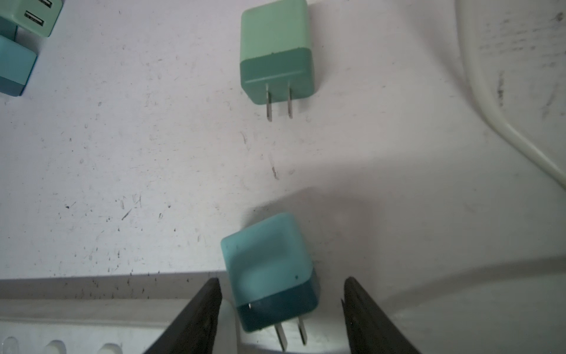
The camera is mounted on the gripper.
- How far from the camera would you say the teal plug at pixel 269,276 is? (Unit: centimetres)
- roughly 10.0 cm
- What distance is the green plug at pixel 276,55 from the camera at? (Unit: centimetres)
- roughly 10.7 cm
- Where along the depth axis is point 193,61, counting from the camera? (Unit: centimetres)
- roughly 15.2 cm
- What's the depth of point 95,16 in this frame? (Unit: centimetres)
- roughly 18.4 cm
